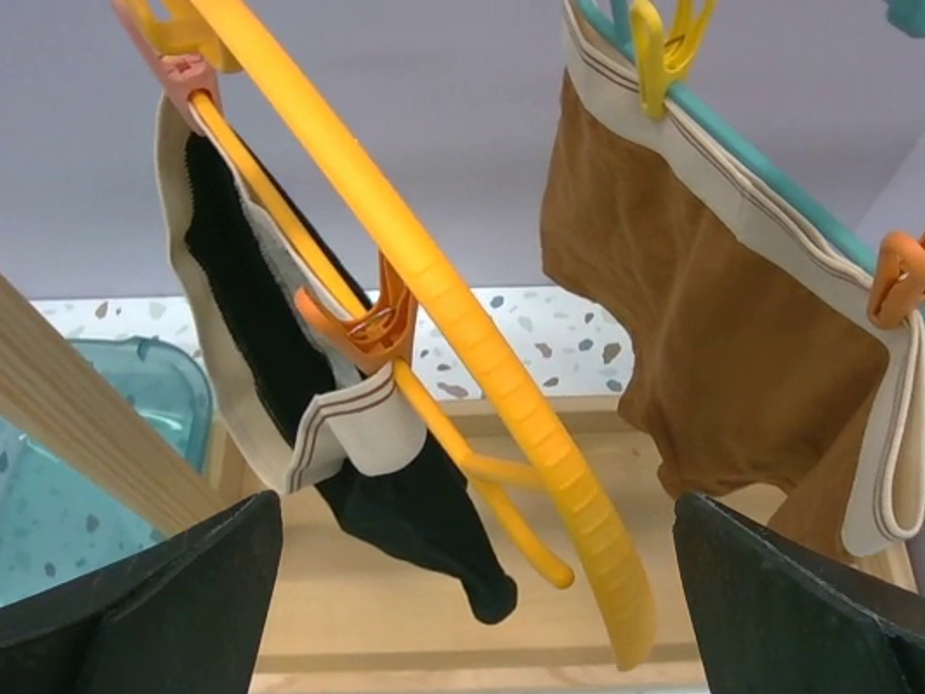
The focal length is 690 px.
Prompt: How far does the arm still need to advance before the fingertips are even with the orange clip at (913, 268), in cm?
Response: 7.5 centimetres.

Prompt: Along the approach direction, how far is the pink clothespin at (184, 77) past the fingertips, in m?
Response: 0.176 metres.

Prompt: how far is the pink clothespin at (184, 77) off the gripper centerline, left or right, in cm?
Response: Left: 10.9 centimetres.

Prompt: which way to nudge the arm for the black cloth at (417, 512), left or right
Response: Left.

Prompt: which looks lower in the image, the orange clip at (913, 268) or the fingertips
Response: The fingertips.

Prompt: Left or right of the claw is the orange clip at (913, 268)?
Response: Right.

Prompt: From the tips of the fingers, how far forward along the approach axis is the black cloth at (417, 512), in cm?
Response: 6.9 centimetres.

